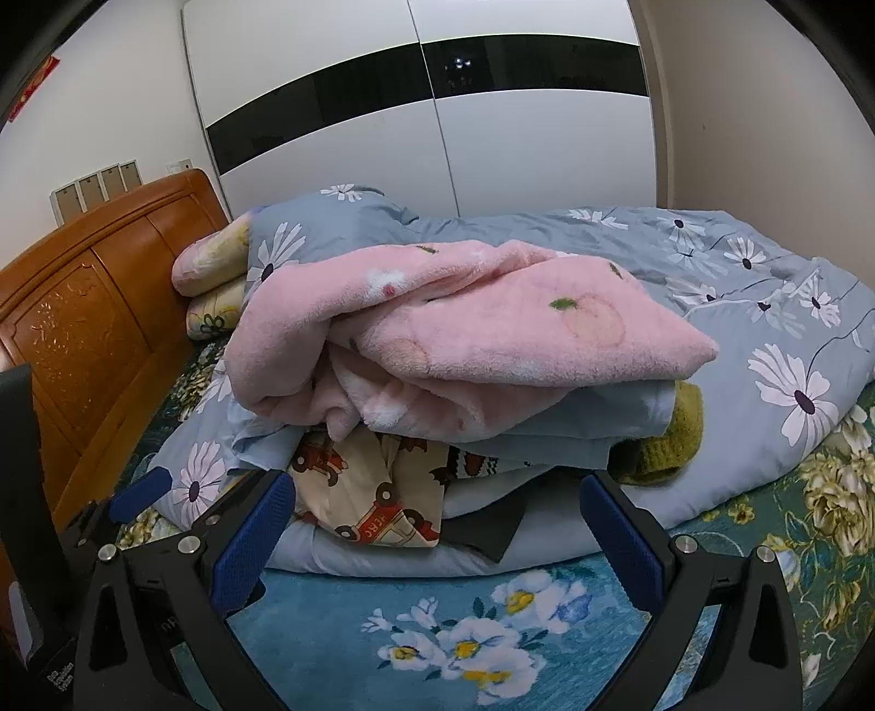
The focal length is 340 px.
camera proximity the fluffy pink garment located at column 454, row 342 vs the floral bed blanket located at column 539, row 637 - the fluffy pink garment
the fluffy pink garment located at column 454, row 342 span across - 14.6 cm
